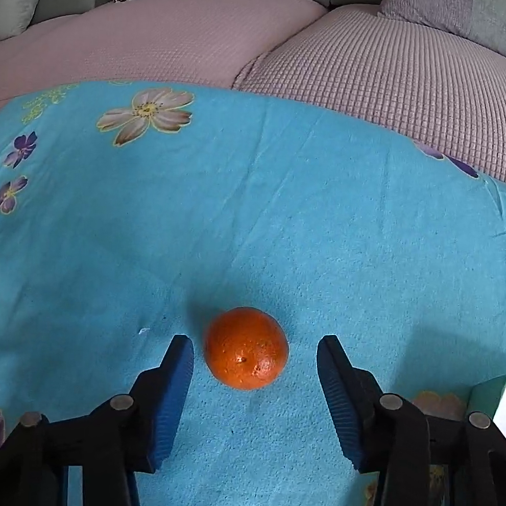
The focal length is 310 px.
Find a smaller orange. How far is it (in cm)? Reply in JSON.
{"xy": [246, 347], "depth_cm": 11.7}
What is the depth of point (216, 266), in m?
0.161
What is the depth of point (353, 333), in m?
0.141
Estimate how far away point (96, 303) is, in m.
0.154
